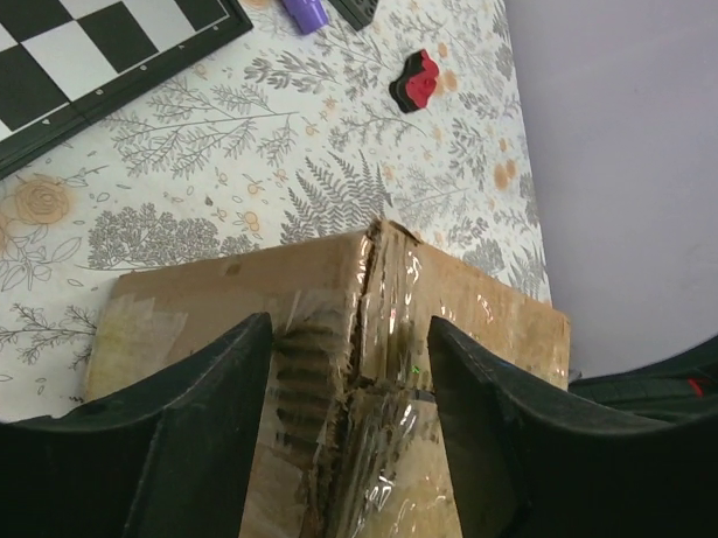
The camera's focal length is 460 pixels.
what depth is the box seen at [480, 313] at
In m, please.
0.186
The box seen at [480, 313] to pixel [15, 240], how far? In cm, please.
25.5
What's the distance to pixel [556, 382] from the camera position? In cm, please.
22.5
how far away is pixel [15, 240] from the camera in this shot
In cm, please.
25.4
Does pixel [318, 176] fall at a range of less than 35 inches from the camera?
Yes.
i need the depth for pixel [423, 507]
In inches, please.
6.1
